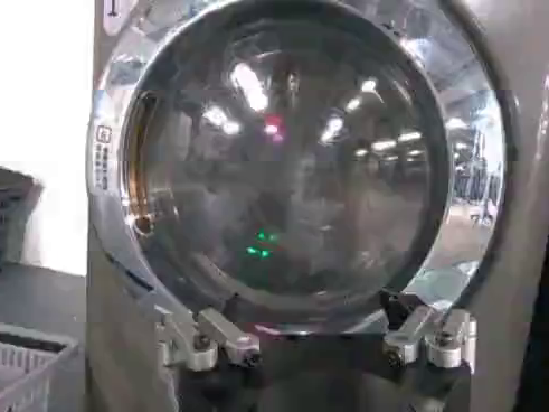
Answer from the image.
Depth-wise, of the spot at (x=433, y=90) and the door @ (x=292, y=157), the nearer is the spot at (x=433, y=90).
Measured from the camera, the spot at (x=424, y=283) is 45.0 cm away.
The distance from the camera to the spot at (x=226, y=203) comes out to 55.2 cm.
